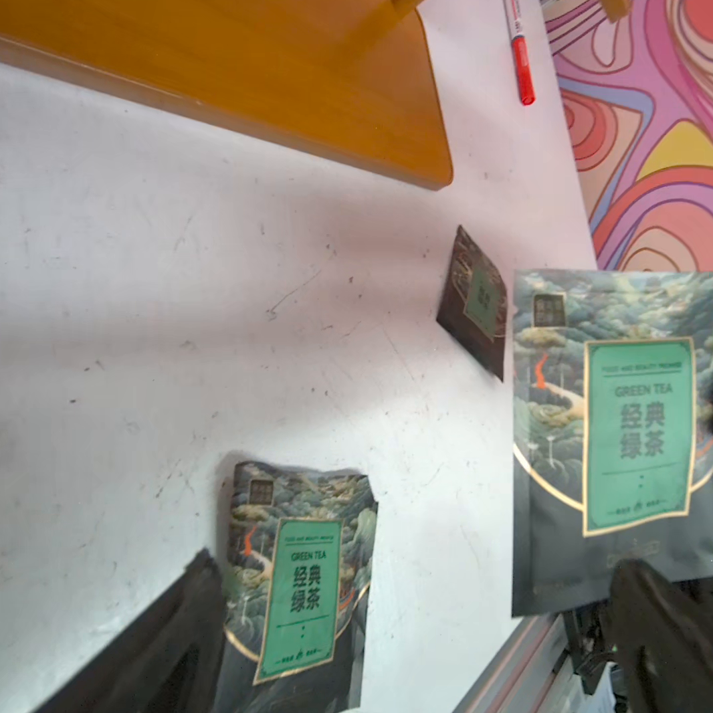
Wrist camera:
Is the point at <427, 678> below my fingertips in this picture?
yes
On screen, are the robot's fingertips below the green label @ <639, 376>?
yes
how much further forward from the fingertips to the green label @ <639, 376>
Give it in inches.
1.8 inches
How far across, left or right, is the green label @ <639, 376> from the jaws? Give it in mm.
63 millimeters right
